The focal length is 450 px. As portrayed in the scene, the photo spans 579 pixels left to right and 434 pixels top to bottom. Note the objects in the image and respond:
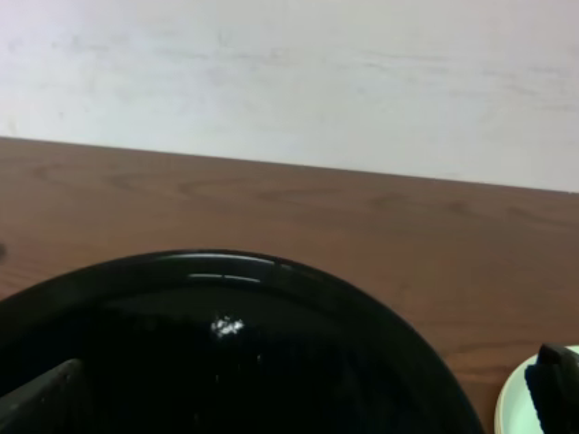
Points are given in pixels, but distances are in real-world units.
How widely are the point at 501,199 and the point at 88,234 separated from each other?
483 mm

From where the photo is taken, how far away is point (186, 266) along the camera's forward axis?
38.1cm

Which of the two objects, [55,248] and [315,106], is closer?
[55,248]

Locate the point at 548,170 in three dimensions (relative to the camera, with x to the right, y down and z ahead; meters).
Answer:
(0.340, -0.061, 0.574)

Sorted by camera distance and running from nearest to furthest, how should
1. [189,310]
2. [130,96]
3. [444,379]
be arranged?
[444,379] → [189,310] → [130,96]

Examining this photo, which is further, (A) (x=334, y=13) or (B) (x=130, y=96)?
(B) (x=130, y=96)

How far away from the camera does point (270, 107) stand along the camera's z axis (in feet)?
1.951

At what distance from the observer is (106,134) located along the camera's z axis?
659mm

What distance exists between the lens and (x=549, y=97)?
534 mm

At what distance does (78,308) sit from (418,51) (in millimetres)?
458

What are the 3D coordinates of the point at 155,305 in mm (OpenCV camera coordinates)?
(-106, 71, 353)

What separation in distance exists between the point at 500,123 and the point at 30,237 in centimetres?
55.3

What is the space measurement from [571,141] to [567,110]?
0.042 metres

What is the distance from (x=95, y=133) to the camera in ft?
2.170

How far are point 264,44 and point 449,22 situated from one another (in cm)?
22.2

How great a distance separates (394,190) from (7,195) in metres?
0.464

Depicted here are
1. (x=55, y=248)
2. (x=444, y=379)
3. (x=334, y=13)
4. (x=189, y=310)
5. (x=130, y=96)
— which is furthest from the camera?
(x=130, y=96)

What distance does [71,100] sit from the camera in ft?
2.109

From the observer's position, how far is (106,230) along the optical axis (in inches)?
18.08

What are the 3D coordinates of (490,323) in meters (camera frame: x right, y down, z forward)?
(0.163, 0.086, 0.352)

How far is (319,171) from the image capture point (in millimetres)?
606

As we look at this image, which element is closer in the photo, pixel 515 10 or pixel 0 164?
pixel 515 10

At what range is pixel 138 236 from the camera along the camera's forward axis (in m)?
0.453
